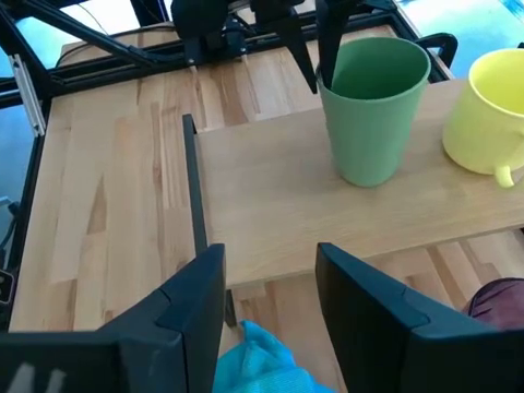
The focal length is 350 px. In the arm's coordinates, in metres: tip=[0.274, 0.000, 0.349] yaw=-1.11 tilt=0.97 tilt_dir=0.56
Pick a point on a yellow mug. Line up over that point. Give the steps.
Yellow mug: at (522, 96)
Where the gripper would land: (295, 392)
Error right in the image ≈ 0.238 m
Error up in the image ≈ 0.223 m
Image right, in the arm's axes = (cos(yaw), sin(yaw)) = (cos(-1.11), sin(-1.11)) = (0.445, -0.896)
Image up, in the arm's axes = (-sin(yaw), cos(yaw)) = (0.896, 0.445)
Move = error right × image right + error up × image up = 0.238 × (0.445, -0.896) + 0.223 × (0.896, 0.445) = (0.306, -0.114) m
Target = tip + move = (0.274, 0.000) + (0.306, -0.114) = (0.580, -0.114) m
Distance to move = √(0.306² + (-0.114)²) = 0.327 m
Lined up to begin with (within 0.02 m)? 0.327 ≥ 0.02, so no
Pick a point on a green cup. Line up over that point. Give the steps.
Green cup: at (367, 61)
Where the gripper would land: (295, 392)
Error right in the image ≈ 0.087 m
Error up in the image ≈ 0.229 m
Image right, in the arm's axes = (cos(yaw), sin(yaw)) = (cos(-1.11), sin(-1.11)) = (0.445, -0.896)
Image up, in the arm's axes = (-sin(yaw), cos(yaw)) = (0.896, 0.445)
Move = error right × image right + error up × image up = 0.087 × (0.445, -0.896) + 0.229 × (0.896, 0.445) = (0.244, 0.024) m
Target = tip + move = (0.274, 0.000) + (0.244, 0.024) = (0.518, 0.024) m
Distance to move = √(0.244² + 0.024²) = 0.245 m
Lined up to begin with (within 0.02 m)? 0.245 ≥ 0.02, so no
